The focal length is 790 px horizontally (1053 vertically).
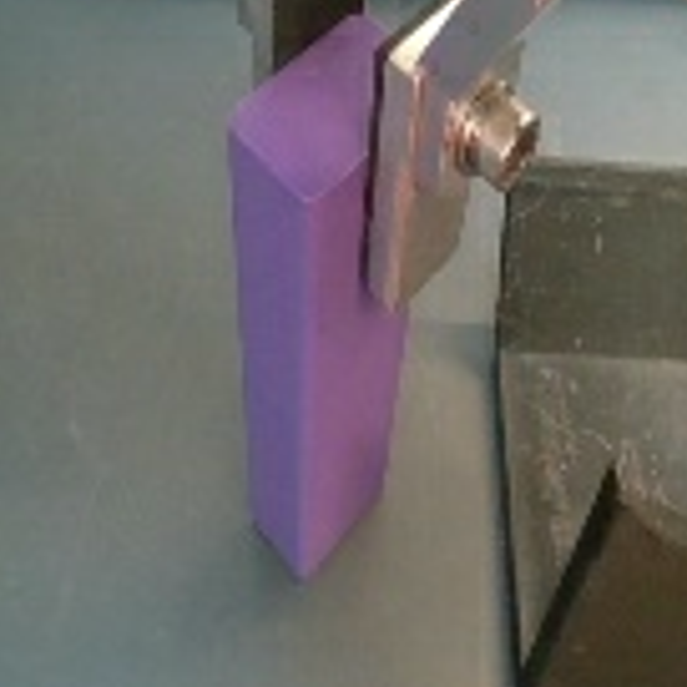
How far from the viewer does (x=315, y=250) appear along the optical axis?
0.449 ft

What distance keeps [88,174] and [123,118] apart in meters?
0.024

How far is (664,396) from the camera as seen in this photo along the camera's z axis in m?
0.220

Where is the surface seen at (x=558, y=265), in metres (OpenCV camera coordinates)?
(0.059, -0.016, 0.223)

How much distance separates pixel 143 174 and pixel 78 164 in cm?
2.4

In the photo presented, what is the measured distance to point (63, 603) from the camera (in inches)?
7.60

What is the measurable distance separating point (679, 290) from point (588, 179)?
1.38 inches

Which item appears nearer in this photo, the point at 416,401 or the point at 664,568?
the point at 664,568

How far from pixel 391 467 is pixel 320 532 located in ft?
0.094

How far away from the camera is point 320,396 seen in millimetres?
166

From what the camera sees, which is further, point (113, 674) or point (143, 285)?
point (143, 285)

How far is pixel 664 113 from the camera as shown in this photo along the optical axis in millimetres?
288

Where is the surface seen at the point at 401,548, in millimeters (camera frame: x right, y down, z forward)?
(15, 40, 204)

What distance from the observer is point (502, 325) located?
0.226 metres

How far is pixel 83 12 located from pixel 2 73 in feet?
0.125

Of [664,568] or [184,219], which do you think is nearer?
[664,568]

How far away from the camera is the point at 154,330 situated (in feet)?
0.770

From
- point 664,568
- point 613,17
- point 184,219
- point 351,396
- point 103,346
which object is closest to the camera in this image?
point 664,568

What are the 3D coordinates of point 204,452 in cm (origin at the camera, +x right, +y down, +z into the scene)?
(-3.8, 2.2, 21.5)

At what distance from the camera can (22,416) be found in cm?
21.9

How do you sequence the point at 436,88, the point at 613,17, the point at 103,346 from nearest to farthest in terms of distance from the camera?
1. the point at 436,88
2. the point at 103,346
3. the point at 613,17

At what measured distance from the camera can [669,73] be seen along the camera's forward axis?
0.299 metres

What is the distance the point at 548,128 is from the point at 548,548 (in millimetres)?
129
